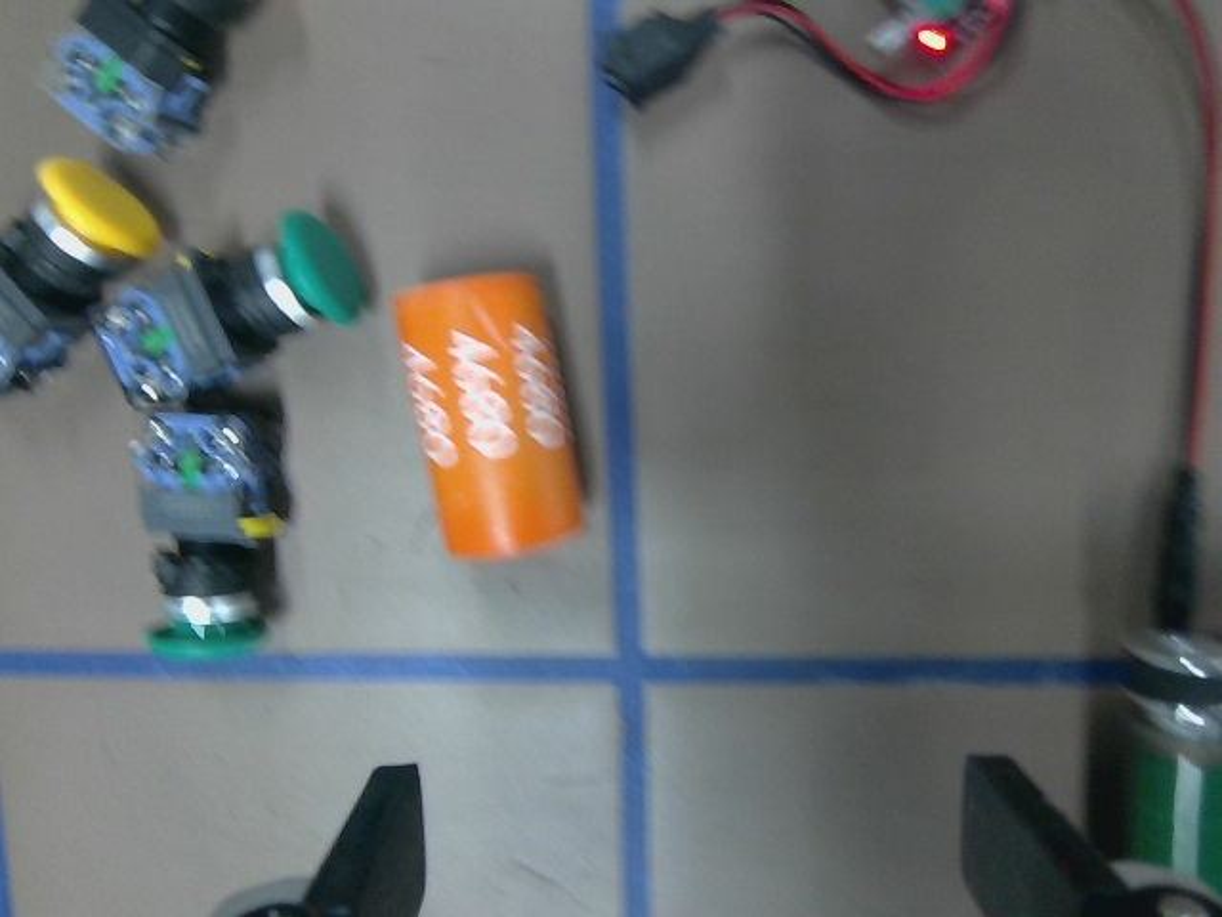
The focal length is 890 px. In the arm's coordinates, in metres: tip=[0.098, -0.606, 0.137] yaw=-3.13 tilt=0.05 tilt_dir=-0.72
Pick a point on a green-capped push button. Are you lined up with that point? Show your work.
Green-capped push button: at (319, 268)
Where the gripper would land: (671, 592)
Gap right in the picture ~ -0.107 m
Gap up in the picture ~ 0.110 m
Picture right, in the arm's axes = (cos(yaw), sin(yaw)) = (cos(-3.13), sin(-3.13)) = (-1.000, -0.012)
Picture up, in the arm's axes = (-sin(yaw), cos(yaw)) = (0.012, -1.000)
Move = gap right * picture right + gap up * picture up = -0.107 * (-1.000, -0.012) + 0.110 * (0.012, -1.000) = (0.108, -0.109) m
Target = tip + move = (0.098, -0.606) + (0.108, -0.109) = (0.206, -0.715) m
Distance to move = sqrt(0.108**2 + (-0.109)**2) = 0.153 m
Lined up (within 0.02 m)? 0.153 >= 0.02, so no
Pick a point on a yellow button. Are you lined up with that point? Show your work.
Yellow button: at (86, 199)
Where the gripper would land: (671, 592)
Gap right in the picture ~ -0.179 m
Gap up in the picture ~ 0.133 m
Picture right, in the arm's axes = (cos(yaw), sin(yaw)) = (cos(-3.13), sin(-3.13)) = (-1.000, -0.012)
Picture up, in the arm's axes = (-sin(yaw), cos(yaw)) = (0.012, -1.000)
Move = gap right * picture right + gap up * picture up = -0.179 * (-1.000, -0.012) + 0.133 * (0.012, -1.000) = (0.181, -0.131) m
Target = tip + move = (0.098, -0.606) + (0.181, -0.131) = (0.279, -0.737) m
Distance to move = sqrt(0.181**2 + (-0.131)**2) = 0.223 m
Lined up (within 0.02 m)? 0.223 >= 0.02, so no
